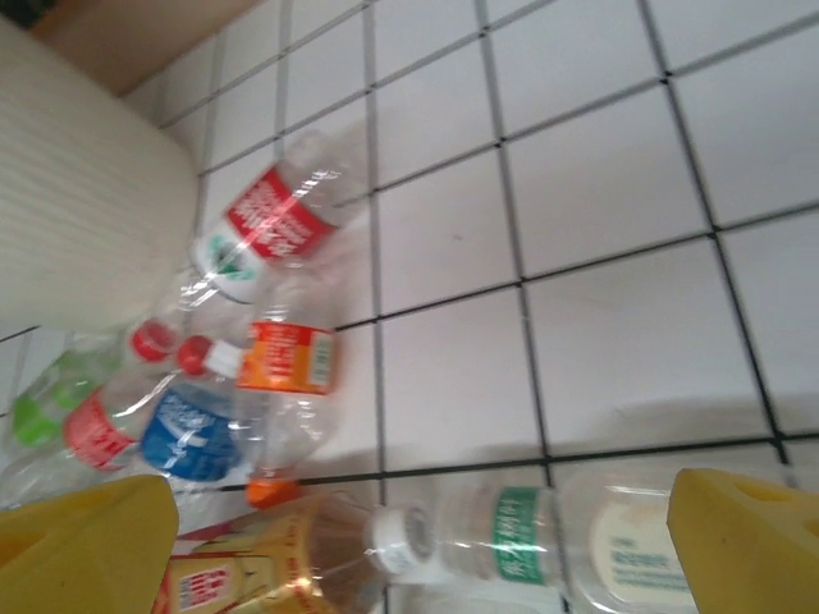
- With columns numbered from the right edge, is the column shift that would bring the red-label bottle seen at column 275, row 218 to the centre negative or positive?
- Negative.
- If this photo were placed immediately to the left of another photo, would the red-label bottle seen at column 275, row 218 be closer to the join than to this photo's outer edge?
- No.
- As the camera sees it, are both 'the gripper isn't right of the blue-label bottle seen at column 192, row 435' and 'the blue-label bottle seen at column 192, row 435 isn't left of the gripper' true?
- No.
